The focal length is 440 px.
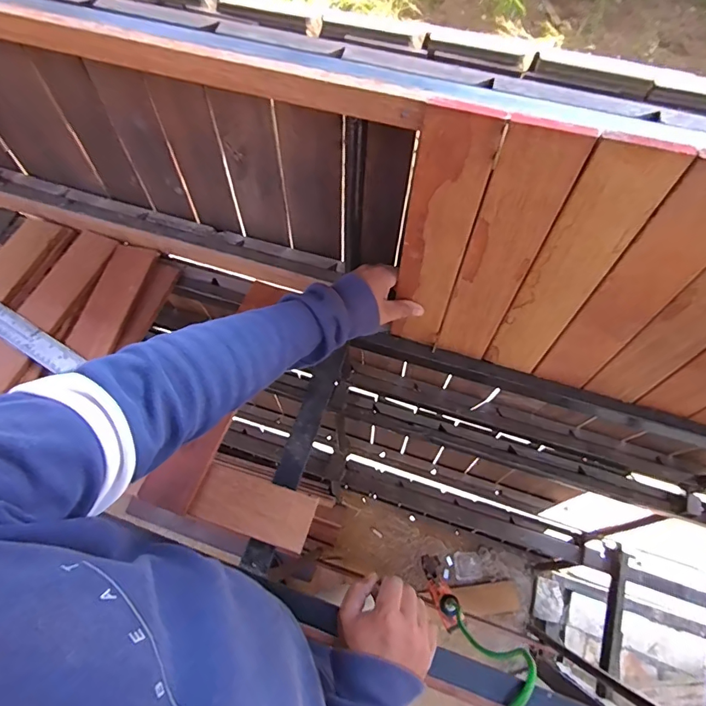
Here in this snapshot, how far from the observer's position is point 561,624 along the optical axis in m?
1.23

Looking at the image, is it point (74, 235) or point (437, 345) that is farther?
point (74, 235)

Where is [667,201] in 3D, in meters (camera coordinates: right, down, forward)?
(0.250, -0.121, 0.348)

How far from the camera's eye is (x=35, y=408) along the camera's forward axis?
297 millimetres

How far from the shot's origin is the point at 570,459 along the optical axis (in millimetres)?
790

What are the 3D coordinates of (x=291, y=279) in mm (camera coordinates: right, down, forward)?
(-88, -106, 633)

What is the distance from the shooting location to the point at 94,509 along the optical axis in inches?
12.59

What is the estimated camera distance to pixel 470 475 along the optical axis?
1.06 metres

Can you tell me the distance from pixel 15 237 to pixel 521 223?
0.76 m

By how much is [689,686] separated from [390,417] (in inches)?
44.09

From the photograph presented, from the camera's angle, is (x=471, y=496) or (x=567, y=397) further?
(x=471, y=496)

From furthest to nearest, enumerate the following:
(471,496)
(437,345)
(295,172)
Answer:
(471,496), (437,345), (295,172)

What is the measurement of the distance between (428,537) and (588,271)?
106.2 cm

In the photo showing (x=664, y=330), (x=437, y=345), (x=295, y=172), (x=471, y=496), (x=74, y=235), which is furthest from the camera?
(x=471, y=496)

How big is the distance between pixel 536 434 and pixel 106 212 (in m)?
0.81

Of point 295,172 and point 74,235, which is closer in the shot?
point 295,172

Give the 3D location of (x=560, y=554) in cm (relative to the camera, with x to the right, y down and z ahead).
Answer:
(49.8, 48.3, 105.2)

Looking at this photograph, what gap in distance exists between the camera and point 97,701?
199 mm

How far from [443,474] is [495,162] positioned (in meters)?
0.85

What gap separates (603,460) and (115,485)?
0.77m

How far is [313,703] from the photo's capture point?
35.7cm

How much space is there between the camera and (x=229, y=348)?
406mm

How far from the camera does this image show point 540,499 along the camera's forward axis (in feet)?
3.37
